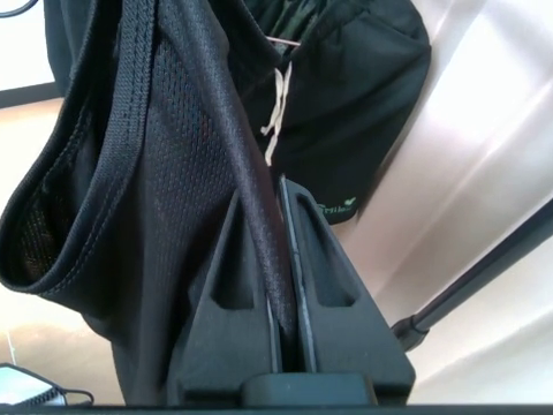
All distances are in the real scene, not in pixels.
Euclidean pixel 404,259–pixel 379,175: 215mm
depth to pixel 131,203: 119mm
viewer distance to pixel 379,175: 652mm
nearer of pixel 404,259 and pixel 175,231: Pixel 175,231
depth of pixel 353,218: 739mm
